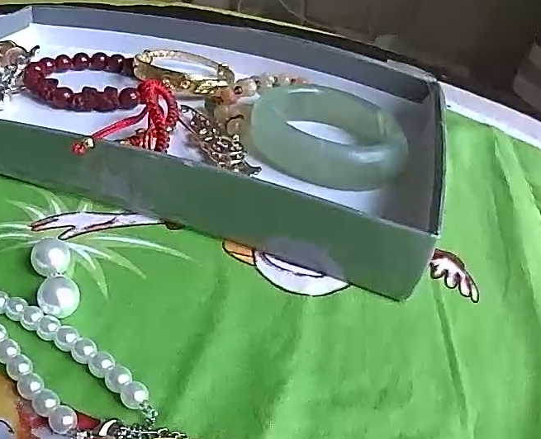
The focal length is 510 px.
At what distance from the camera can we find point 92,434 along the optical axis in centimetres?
12.0

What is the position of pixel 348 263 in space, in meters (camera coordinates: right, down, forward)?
(0.028, 0.015, 0.181)

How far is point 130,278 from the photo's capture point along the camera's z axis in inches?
6.71

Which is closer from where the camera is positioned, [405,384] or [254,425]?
[254,425]

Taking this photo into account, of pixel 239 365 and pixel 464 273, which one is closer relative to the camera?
pixel 239 365

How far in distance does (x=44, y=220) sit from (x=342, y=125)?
0.165 m

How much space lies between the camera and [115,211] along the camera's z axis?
198mm

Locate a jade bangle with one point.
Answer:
(334, 138)

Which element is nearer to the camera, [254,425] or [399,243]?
[254,425]

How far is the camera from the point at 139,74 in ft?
0.924

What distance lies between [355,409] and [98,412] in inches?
2.98

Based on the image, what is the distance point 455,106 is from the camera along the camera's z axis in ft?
1.195

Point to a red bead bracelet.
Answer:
(86,80)

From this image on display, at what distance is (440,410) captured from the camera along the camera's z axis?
14.9 centimetres

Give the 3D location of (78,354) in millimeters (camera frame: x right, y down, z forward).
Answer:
(-55, 39, 136)

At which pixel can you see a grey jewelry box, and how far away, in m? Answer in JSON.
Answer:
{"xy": [144, 175], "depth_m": 0.185}

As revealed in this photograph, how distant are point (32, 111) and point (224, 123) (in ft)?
0.344

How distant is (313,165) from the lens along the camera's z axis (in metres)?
0.226

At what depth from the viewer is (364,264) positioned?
17.9 cm

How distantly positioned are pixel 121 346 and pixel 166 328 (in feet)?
0.051
